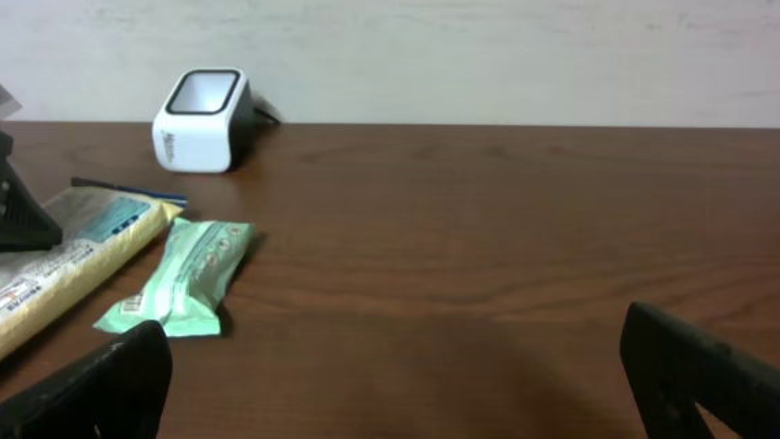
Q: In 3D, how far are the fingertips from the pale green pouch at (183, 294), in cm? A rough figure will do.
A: 23
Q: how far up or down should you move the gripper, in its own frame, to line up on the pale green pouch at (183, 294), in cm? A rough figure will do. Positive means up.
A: -11
